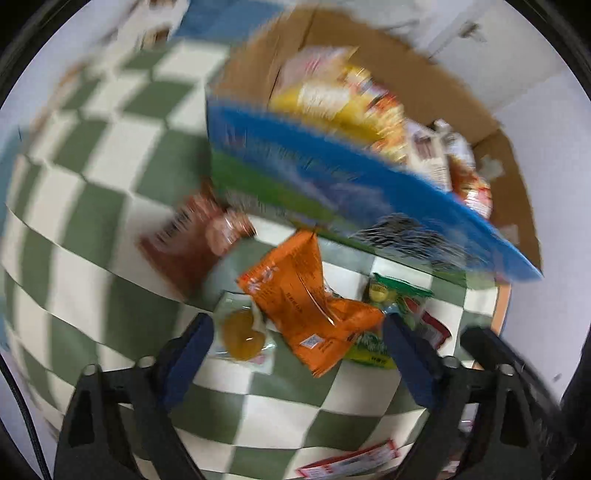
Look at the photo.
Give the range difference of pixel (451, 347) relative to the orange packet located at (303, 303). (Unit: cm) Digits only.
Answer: 3.6
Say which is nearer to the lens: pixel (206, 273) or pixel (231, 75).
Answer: pixel (231, 75)
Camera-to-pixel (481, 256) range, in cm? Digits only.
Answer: 13.1
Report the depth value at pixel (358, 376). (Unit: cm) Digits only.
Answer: 18.1
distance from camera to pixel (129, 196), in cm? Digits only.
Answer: 15.9
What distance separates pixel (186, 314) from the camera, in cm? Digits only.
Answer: 16.5
